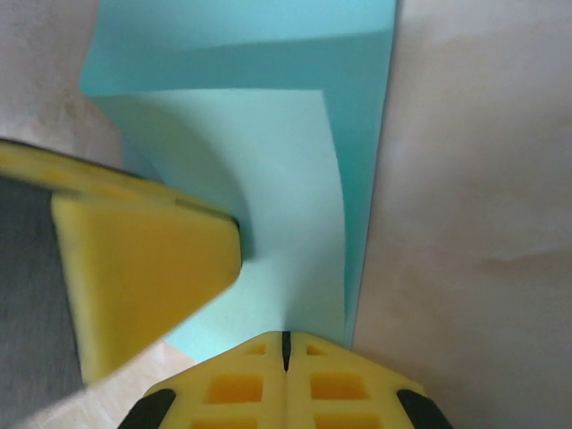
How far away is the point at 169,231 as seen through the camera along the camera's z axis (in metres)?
0.07

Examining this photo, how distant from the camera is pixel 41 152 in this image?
92 millimetres

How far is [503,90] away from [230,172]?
2.44 inches

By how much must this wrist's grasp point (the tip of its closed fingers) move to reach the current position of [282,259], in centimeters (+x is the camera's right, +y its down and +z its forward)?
(-0.1, -2.5, -0.4)

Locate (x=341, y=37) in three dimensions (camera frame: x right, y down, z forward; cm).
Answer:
(1.1, -3.6, 7.0)

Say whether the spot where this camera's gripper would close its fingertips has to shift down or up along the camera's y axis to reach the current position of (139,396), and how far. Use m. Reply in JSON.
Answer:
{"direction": "down", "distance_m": 0.044}

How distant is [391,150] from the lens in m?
0.07

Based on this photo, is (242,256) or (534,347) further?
(242,256)

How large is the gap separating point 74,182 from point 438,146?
0.07 m

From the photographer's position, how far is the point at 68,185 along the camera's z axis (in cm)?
6.6

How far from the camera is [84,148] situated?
0.14 metres

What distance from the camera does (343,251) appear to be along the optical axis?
0.259ft

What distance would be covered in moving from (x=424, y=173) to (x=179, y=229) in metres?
0.05

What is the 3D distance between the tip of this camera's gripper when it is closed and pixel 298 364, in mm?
21

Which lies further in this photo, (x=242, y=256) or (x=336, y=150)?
(x=242, y=256)

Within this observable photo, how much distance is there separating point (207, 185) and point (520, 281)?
0.08 metres

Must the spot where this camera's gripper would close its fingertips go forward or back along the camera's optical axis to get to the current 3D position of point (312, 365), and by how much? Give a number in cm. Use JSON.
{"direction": "back", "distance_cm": 2.1}

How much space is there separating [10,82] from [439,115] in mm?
202

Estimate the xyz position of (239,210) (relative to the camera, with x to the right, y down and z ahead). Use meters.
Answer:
(-0.012, -0.002, 0.093)

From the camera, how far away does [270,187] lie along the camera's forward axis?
0.280 feet

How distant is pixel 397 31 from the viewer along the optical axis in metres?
0.07

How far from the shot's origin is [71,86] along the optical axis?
0.14 m

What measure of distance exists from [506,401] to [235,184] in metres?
0.07

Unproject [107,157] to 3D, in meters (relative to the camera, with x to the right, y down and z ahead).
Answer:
(-0.067, -0.023, 0.132)

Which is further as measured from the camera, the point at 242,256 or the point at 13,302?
the point at 242,256
